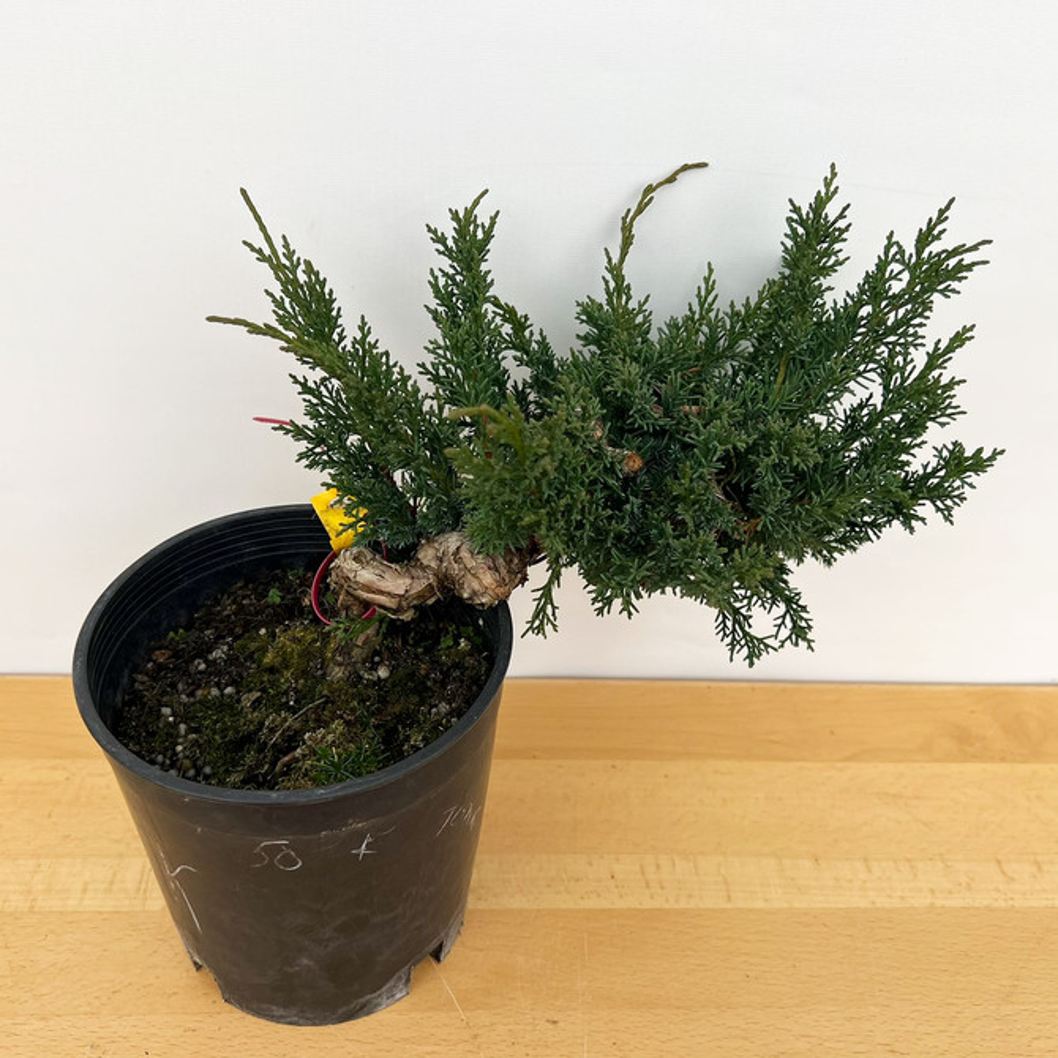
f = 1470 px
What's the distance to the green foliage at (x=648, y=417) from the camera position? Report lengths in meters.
Maybe 0.547 m.
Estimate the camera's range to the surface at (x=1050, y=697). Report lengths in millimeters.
780 mm.
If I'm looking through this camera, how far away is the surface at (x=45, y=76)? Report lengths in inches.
It's about 22.7 in away.
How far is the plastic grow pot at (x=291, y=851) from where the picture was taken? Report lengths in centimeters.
I'd estimate 54.5 cm.
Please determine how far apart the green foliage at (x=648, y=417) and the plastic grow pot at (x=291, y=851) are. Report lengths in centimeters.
Straight line: 20.8 cm.
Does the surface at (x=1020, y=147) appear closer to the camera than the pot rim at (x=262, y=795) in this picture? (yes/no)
no
